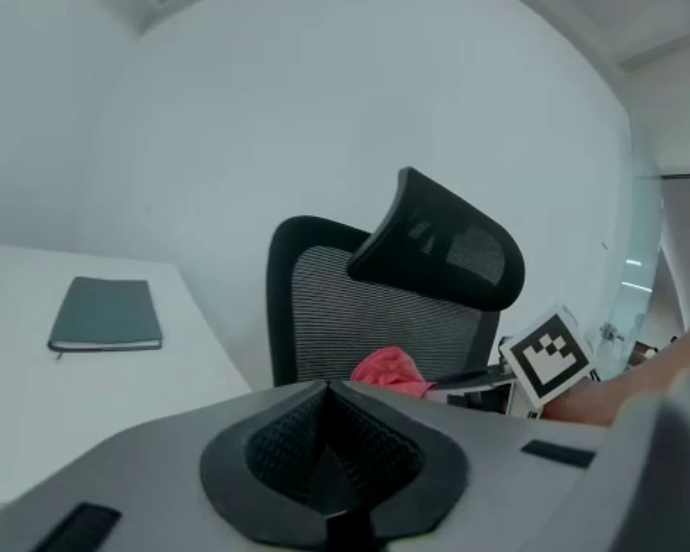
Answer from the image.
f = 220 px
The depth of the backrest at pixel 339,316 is 0.31 m.
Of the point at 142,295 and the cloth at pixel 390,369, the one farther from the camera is the point at 142,295.
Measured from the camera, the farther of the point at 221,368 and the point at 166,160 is the point at 166,160.
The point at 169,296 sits 0.36 m from the camera.
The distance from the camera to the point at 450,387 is 0.23 m.
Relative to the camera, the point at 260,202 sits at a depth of 0.57 m.
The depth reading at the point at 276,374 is 0.25 m.
